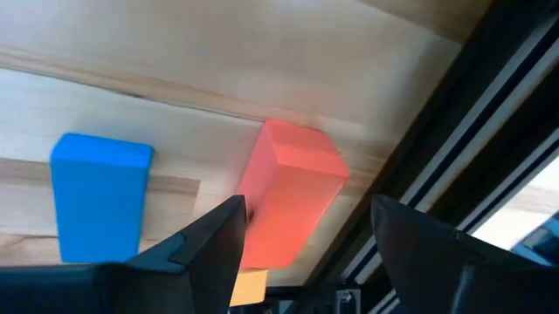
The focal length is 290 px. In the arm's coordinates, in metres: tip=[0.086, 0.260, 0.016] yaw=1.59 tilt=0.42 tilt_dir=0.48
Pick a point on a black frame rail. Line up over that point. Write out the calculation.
Black frame rail: pixel (454, 157)
Where the gripper would land: (312, 205)
Offset right in the image ≈ 0.067 m
Offset up in the image ≈ 0.005 m
Image right, in the arm's axes = (cos(yaw), sin(yaw)) = (cos(1.59), sin(1.59)) = (-0.019, 1.000)
Image up, in the arm's axes = (-sin(yaw), cos(yaw)) = (-1.000, -0.019)
Move = offset right · image right + offset up · image up = 0.067 · (-0.019, 1.000) + 0.005 · (-1.000, -0.019) = (-0.006, 0.067) m
Target = tip + move = (0.086, 0.260) + (-0.006, 0.067) = (0.080, 0.327) m
Length of the move = √((-0.006)² + 0.067²) = 0.067 m
Already lined up (within 0.02 m)? 0.067 ≥ 0.02, so no
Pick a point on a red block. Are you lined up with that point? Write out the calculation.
Red block: pixel (288, 192)
Where the gripper would land: (312, 205)
Offset right in the image ≈ -0.010 m
Offset up in the image ≈ 0.009 m
Image right, in the arm's axes = (cos(yaw), sin(yaw)) = (cos(1.59), sin(1.59)) = (-0.019, 1.000)
Image up, in the arm's axes = (-sin(yaw), cos(yaw)) = (-1.000, -0.019)
Move = offset right · image right + offset up · image up = -0.010 · (-0.019, 1.000) + 0.009 · (-1.000, -0.019) = (-0.009, -0.010) m
Target = tip + move = (0.086, 0.260) + (-0.009, -0.010) = (0.077, 0.250) m
Length of the move = √((-0.009)² + (-0.010)²) = 0.013 m
Lined up (within 0.02 m)? 0.013 < 0.02, so yes
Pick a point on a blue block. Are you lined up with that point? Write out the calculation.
Blue block: pixel (100, 196)
Where the gripper would land: (312, 205)
Offset right in the image ≈ -0.076 m
Offset up in the image ≈ 0.009 m
Image right, in the arm's axes = (cos(yaw), sin(yaw)) = (cos(1.59), sin(1.59)) = (-0.019, 1.000)
Image up, in the arm's axes = (-sin(yaw), cos(yaw)) = (-1.000, -0.019)
Move = offset right · image right + offset up · image up = -0.076 · (-0.019, 1.000) + 0.009 · (-1.000, -0.019) = (-0.008, -0.076) m
Target = tip + move = (0.086, 0.260) + (-0.008, -0.076) = (0.078, 0.184) m
Length of the move = √((-0.008)² + (-0.076)²) = 0.076 m
Lined up (within 0.02 m)? 0.076 ≥ 0.02, so no
